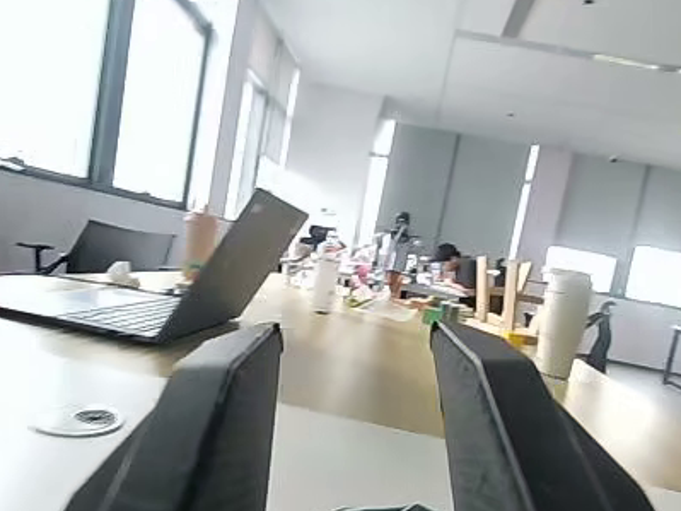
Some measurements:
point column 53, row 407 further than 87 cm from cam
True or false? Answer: False
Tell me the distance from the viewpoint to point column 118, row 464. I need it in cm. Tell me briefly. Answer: The range from the camera to point column 118, row 464 is 6.1 cm.
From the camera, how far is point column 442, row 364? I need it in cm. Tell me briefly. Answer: From the viewpoint of this photo, point column 442, row 364 is 9.1 cm away.
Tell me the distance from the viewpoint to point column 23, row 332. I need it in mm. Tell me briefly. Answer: Relative to the camera, point column 23, row 332 sits at a depth of 615 mm.
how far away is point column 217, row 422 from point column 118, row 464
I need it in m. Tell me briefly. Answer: From point column 118, row 464 to point column 217, row 422 it is 0.013 m.
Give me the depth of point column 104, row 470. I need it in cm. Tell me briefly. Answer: From the viewpoint of this photo, point column 104, row 470 is 6.1 cm away.
